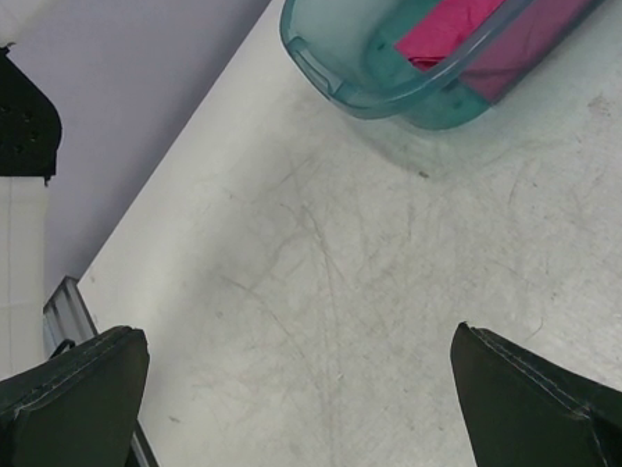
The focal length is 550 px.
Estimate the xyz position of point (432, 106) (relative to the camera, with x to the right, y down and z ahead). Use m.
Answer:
(0.090, -0.094, 0.411)

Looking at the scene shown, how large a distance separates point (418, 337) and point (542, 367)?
278mm

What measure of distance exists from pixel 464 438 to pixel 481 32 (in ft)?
0.825

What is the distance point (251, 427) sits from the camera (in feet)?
1.432

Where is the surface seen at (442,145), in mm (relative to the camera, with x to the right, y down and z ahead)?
(104, -69, 439)

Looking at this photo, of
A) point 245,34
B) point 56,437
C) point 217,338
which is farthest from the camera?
point 245,34

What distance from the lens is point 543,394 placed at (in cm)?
9.3

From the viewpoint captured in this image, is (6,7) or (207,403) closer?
(6,7)

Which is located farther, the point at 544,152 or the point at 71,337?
the point at 71,337

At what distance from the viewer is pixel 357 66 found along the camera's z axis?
1.734 feet

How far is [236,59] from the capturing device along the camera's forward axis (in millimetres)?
720

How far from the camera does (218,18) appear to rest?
28.85 inches

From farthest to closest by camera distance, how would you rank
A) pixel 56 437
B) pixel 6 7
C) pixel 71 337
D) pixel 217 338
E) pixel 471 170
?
1. pixel 71 337
2. pixel 217 338
3. pixel 471 170
4. pixel 6 7
5. pixel 56 437

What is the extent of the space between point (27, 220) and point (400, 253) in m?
0.282

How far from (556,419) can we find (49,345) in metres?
0.752

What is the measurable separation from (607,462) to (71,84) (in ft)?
2.346

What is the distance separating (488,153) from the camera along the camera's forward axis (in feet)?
1.341

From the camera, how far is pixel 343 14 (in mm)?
541

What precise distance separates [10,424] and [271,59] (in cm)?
63.1

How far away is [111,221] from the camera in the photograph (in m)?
0.774

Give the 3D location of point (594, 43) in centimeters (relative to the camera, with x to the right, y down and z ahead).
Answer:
(19.9, -13.3, 39.2)

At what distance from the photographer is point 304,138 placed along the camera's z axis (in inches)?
21.90

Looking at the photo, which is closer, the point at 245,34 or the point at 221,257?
the point at 221,257
